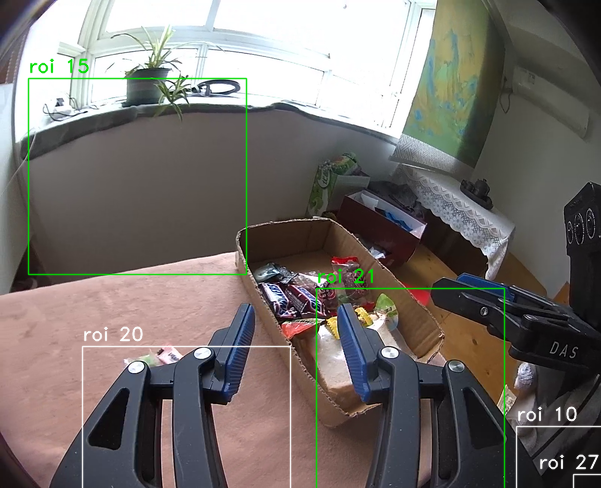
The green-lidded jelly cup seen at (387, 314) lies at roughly 264mm from the camera.
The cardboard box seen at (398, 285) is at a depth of 281mm.
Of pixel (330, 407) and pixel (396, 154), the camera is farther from pixel (396, 154).
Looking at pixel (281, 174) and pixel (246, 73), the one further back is pixel (246, 73).
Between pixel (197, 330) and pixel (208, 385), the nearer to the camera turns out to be pixel (208, 385).
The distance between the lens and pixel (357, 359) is 80mm.
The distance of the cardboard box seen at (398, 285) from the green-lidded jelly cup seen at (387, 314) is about 42mm.
